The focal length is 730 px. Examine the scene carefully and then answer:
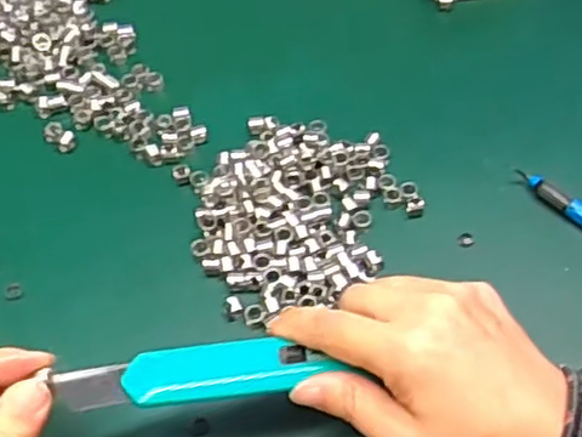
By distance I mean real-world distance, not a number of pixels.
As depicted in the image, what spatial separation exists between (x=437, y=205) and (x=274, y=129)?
0.361ft

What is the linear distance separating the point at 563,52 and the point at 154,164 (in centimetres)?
27.5

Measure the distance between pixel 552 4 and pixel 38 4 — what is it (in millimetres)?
350

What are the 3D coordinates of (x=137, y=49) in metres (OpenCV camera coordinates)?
(-0.098, -0.111, 0.512)

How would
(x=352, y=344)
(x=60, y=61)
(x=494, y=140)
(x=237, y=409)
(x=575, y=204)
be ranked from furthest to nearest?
(x=60, y=61)
(x=494, y=140)
(x=575, y=204)
(x=237, y=409)
(x=352, y=344)

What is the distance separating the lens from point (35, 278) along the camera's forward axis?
419 mm

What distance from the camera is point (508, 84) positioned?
18.34 inches

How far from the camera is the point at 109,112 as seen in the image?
473 millimetres

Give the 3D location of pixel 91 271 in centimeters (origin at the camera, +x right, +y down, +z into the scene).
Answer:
(-10.6, 2.9, 42.1)

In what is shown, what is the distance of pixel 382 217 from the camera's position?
1.365ft

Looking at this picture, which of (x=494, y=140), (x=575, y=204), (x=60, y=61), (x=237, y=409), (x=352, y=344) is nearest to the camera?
(x=352, y=344)

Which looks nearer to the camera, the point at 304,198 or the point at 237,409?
the point at 237,409

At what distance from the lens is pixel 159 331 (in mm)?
394

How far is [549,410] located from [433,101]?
246mm

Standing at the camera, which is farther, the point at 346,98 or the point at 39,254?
the point at 346,98

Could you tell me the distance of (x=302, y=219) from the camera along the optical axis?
413 mm

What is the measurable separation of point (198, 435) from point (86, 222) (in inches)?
5.72

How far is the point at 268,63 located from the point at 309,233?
0.147 metres

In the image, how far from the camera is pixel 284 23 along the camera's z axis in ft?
1.718

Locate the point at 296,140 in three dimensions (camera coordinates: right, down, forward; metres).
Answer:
(0.005, -0.046, 0.442)

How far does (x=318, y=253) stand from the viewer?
399 millimetres

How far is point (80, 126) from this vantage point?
1.543 ft
